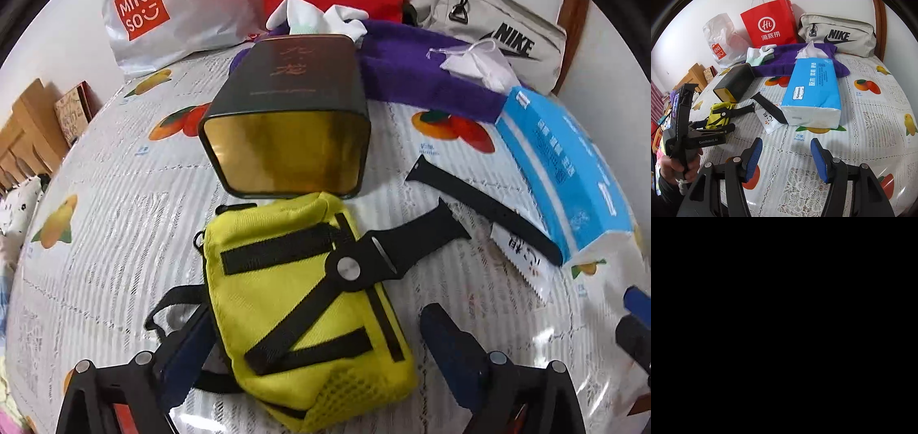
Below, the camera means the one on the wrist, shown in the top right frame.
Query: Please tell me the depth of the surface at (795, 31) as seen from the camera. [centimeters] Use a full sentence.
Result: From where the picture was taken, the surface at (795, 31) is about 36.7 centimeters away.
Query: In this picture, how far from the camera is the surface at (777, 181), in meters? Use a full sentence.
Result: The range from the camera to the surface at (777, 181) is 0.131 meters.
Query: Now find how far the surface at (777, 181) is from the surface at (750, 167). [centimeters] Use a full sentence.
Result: Measured in 3D, the distance from the surface at (750, 167) to the surface at (777, 181) is 8.5 centimeters.
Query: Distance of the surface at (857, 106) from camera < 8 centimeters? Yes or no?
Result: No
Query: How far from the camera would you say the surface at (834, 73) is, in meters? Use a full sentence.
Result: Looking through the camera, the surface at (834, 73) is about 0.164 meters away.
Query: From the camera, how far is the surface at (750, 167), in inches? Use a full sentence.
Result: The camera sees the surface at (750, 167) at a depth of 2.8 inches.
